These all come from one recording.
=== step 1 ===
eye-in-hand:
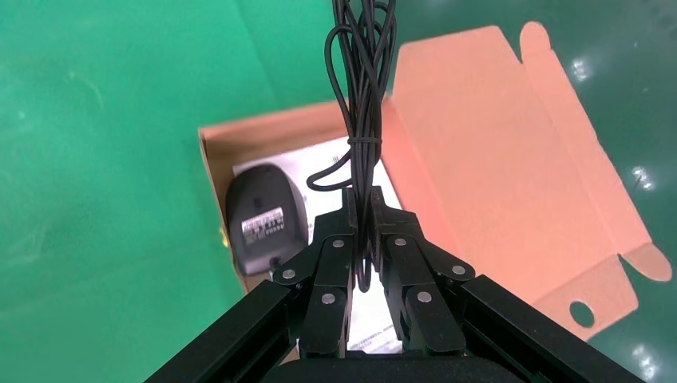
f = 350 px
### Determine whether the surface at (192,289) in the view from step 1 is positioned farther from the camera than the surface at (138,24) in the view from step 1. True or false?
false

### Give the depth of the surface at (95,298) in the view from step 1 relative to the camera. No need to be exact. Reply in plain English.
Its depth is about 10 inches.

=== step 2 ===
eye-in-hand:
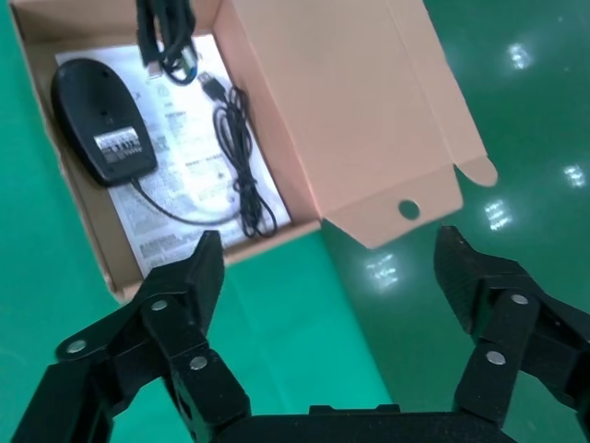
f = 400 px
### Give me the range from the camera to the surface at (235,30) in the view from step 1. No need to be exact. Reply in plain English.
I'd estimate 14 inches.

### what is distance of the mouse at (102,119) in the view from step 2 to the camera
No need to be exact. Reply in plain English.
Around 13 inches.

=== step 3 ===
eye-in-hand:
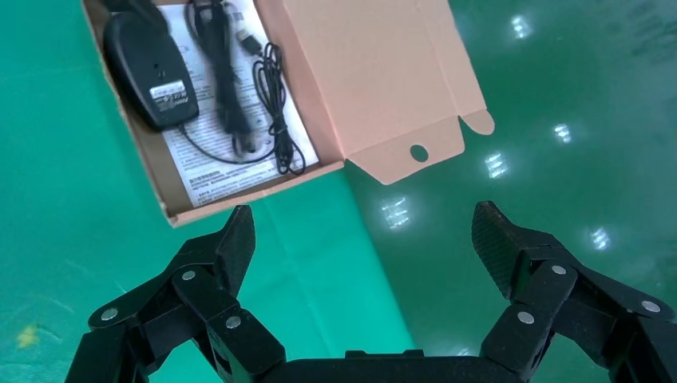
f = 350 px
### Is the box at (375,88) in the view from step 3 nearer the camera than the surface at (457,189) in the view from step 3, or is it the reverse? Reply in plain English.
The box at (375,88) in the view from step 3 is the nearer one.

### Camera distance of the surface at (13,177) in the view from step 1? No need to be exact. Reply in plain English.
Maybe 10 inches.

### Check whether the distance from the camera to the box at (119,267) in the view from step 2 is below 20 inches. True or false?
true

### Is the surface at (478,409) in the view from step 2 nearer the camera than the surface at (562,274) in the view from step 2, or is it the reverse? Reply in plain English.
It looks like the surface at (478,409) in the view from step 2 is nearer.

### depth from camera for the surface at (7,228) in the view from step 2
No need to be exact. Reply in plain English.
The depth is 12 inches.

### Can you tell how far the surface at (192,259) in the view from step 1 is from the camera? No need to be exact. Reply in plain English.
Roughly 11 inches from the viewpoint.

